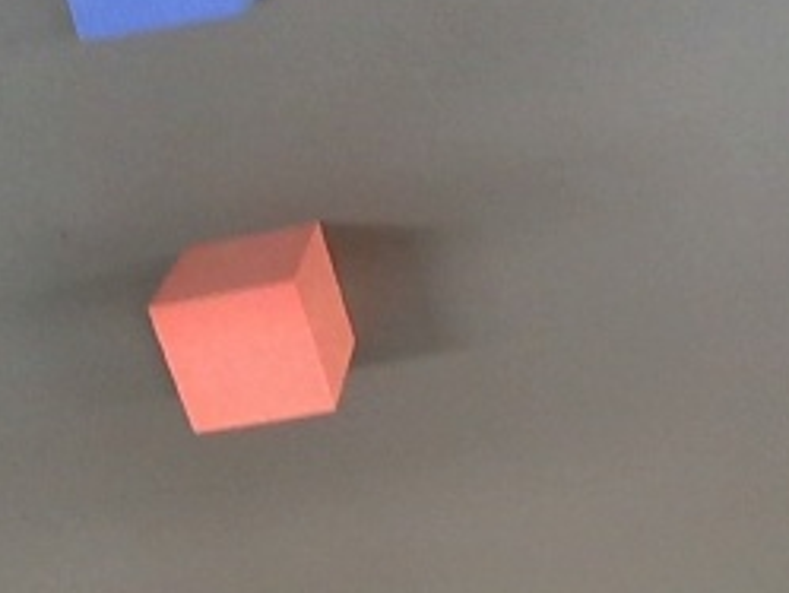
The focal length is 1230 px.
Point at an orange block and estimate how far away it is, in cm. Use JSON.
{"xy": [251, 328], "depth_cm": 48.7}
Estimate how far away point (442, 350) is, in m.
0.556
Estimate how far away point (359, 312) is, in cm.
54.9
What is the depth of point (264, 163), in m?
0.517
